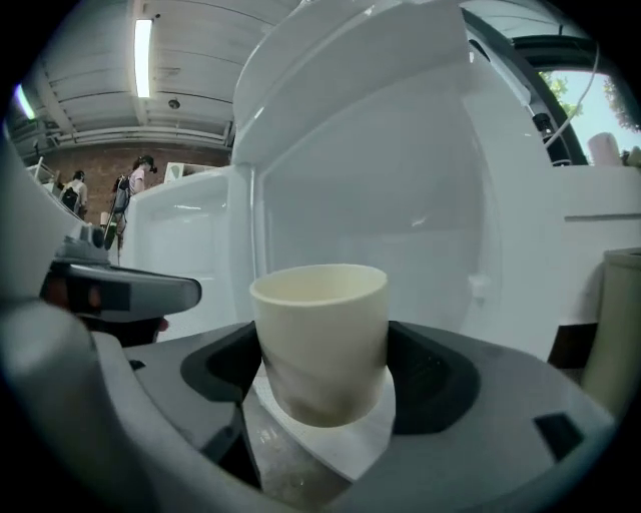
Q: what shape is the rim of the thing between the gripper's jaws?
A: it's round, and looks like an oval from this angle.
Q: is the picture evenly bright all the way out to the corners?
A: no, the corners are dark and go black.
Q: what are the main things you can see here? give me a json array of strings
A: ["cream cup", "gripper jaws", "white glossy panels", "ceiling light", "brick wall", "people", "window"]
Q: Work out how much farther the point at x=269, y=134 lies from the camera than the cup located at x=322, y=336 does. Measure in m.
A: Around 0.090 m deeper.
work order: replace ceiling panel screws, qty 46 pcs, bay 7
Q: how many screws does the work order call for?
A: it calls for 46 pcs.
Q: Are the camera and the point at x=241, y=267 separated by more than 0.1 m? Write 1 for yes and 0 for no.
A: 1
